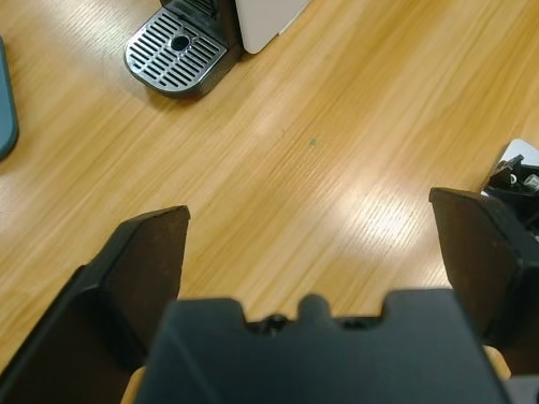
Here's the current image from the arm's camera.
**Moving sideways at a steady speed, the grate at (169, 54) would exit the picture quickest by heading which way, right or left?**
Left.

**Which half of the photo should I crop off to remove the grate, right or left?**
Left.

